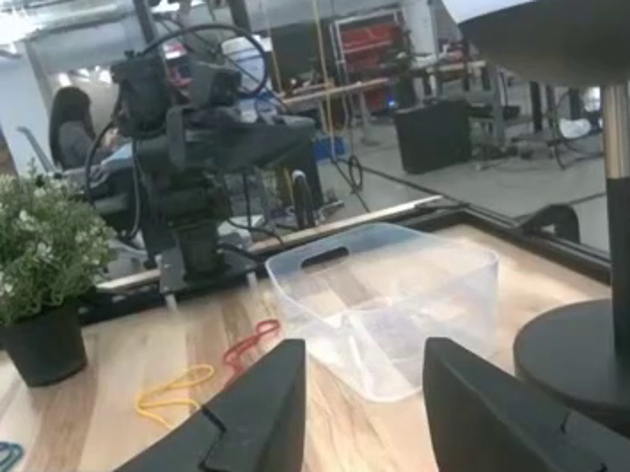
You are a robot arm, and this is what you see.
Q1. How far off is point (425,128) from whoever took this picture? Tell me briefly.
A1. Estimated at 468.6 cm.

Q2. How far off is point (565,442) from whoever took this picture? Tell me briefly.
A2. Estimated at 6.5 cm.

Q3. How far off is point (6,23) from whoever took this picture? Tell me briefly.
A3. Estimated at 397.7 cm.

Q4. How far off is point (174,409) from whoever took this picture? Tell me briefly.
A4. Estimated at 48.5 cm.

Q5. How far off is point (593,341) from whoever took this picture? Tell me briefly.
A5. Estimated at 40.9 cm.

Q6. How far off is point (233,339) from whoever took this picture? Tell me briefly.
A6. Estimated at 59.6 cm.

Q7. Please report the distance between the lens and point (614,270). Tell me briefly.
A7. It's roughly 38.1 cm from the lens.

